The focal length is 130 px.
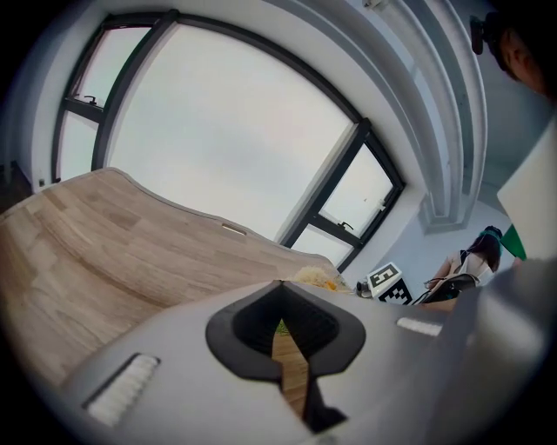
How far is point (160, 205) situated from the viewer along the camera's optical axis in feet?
1.284

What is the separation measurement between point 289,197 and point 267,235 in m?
0.363

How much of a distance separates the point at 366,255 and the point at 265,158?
55.74 inches

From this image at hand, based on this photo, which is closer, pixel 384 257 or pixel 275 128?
pixel 275 128

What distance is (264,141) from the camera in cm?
77.4

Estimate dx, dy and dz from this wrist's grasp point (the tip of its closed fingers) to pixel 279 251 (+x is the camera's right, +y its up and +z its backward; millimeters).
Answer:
(-6, -112, -517)

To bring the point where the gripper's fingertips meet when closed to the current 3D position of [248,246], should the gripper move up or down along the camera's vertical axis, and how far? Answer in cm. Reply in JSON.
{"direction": "down", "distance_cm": 6.4}

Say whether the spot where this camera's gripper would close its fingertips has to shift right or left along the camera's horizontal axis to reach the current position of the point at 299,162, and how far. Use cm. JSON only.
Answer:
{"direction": "right", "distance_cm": 13.8}

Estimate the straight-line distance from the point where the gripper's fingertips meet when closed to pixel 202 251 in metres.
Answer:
0.350

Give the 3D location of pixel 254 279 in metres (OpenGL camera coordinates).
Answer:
(-0.077, -0.193, -0.384)

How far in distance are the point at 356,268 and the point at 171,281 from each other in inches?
63.87

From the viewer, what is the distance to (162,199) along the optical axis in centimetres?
42.6

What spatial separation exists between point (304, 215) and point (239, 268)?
0.687 meters

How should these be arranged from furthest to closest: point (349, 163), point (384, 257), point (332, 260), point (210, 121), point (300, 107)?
1. point (332, 260)
2. point (384, 257)
3. point (349, 163)
4. point (300, 107)
5. point (210, 121)

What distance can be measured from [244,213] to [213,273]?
0.675m

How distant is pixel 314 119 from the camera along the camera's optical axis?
0.774m

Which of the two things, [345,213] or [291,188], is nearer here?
[291,188]

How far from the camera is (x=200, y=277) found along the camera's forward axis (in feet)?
0.931

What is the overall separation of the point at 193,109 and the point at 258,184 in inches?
25.65

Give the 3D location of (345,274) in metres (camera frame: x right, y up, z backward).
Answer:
(0.785, -0.677, -1.404)

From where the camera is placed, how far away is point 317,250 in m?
1.282

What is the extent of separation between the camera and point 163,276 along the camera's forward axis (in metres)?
0.221

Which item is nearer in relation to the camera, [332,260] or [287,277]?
[287,277]

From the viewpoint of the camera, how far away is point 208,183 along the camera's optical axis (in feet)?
2.649

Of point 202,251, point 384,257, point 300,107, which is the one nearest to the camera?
point 202,251

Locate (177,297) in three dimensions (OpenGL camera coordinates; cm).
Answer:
(-21.1, -16.7, -20.8)

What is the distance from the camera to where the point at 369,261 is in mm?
1222
